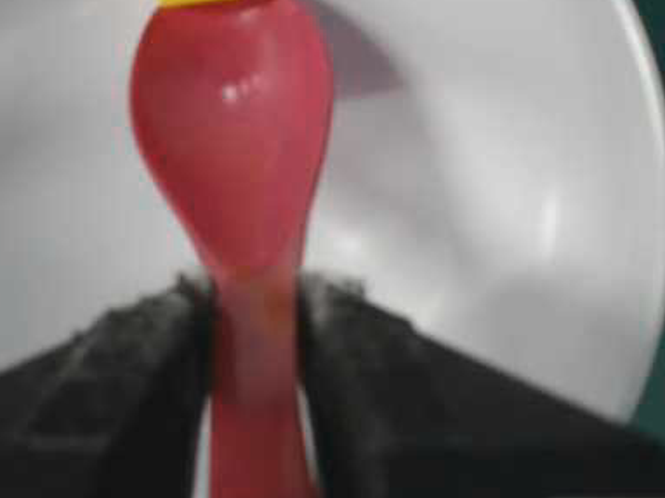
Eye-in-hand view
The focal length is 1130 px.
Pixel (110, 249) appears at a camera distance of 21.7 cm.
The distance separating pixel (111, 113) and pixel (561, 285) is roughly 9.1 cm.
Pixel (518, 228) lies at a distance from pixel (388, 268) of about 2.8 cm.
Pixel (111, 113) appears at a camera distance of 21.4 cm.
